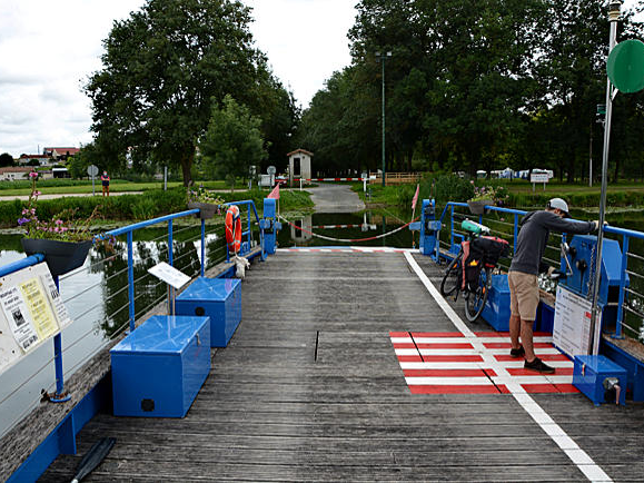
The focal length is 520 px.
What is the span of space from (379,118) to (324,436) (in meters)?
45.7

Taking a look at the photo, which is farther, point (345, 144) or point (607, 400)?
point (345, 144)

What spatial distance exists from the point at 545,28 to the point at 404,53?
13.8 m

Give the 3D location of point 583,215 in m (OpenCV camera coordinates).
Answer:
(14.30, -1.43, 28.30)

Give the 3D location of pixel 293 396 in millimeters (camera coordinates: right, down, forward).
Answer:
(-231, 1240, 4120)

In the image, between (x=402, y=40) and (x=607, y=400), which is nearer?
(x=607, y=400)

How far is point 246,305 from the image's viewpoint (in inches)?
272

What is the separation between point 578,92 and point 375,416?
48411 millimetres

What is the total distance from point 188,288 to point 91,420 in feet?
6.56

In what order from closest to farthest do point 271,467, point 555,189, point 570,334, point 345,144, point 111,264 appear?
point 271,467 → point 570,334 → point 111,264 → point 555,189 → point 345,144

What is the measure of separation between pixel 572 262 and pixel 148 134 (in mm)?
34826

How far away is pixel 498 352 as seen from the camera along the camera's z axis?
5217mm

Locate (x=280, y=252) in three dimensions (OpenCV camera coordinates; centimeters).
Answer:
(-88, 23, 1104)

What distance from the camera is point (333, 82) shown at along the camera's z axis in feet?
224

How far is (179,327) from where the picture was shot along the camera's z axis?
13.7ft

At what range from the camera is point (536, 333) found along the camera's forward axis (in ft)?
19.1

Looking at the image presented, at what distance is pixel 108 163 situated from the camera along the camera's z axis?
123 feet

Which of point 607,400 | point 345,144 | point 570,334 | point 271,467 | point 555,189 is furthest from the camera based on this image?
point 345,144

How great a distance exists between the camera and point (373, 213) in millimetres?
29829

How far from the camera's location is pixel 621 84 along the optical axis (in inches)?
162

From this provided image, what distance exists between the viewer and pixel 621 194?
33.0 meters

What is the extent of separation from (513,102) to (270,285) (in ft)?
124

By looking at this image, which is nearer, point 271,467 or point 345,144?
point 271,467
